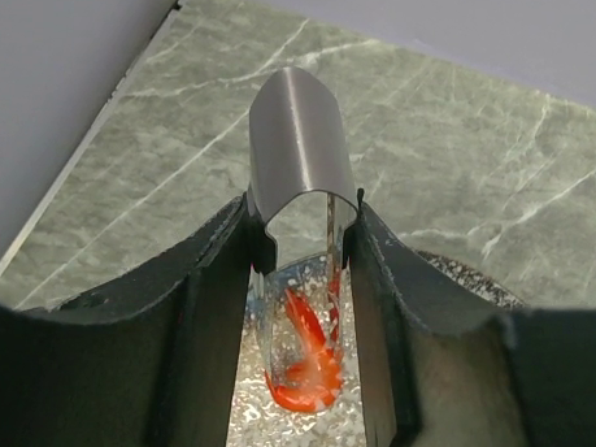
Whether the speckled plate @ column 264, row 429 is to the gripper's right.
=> no
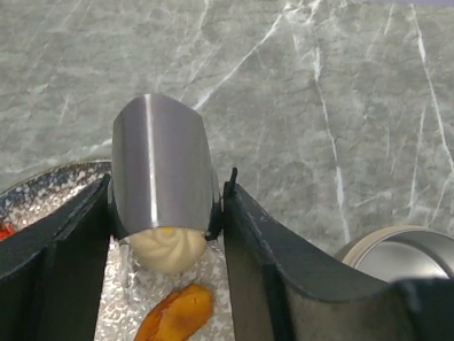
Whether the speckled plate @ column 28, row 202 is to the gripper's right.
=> no
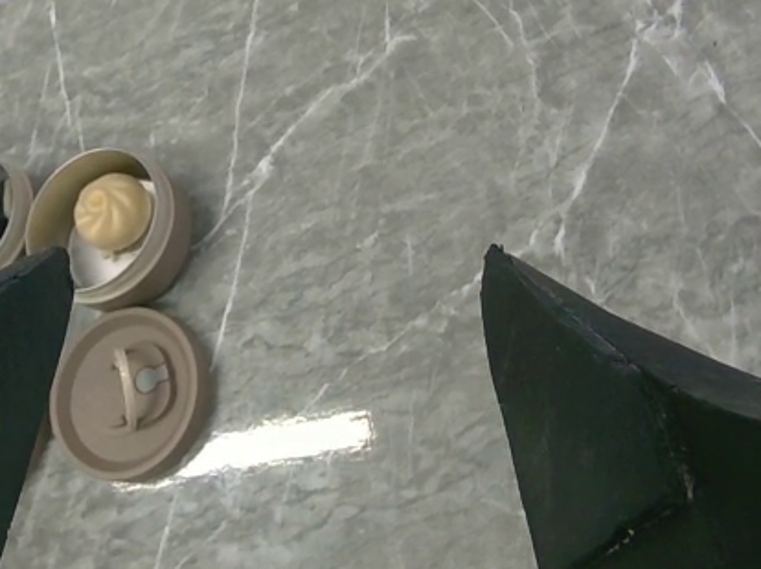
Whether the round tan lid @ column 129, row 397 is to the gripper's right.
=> no
